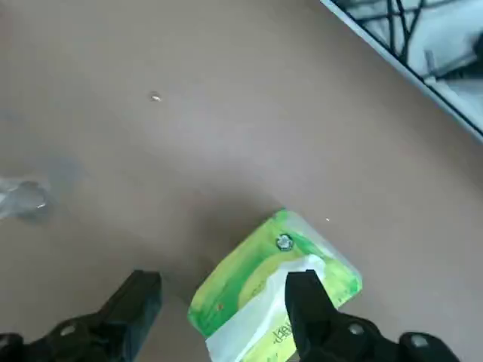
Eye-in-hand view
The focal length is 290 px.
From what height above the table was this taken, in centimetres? 30.3
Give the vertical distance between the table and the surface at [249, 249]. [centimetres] 4.7
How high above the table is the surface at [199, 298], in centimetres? 4.4
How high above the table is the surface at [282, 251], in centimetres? 5.7
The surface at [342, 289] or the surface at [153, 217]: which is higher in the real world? surface at [342, 289]
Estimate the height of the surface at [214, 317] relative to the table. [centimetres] 5.4
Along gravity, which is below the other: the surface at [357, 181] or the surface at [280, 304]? surface at [357, 181]
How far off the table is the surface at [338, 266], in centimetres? 5.8
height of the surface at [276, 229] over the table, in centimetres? 4.7
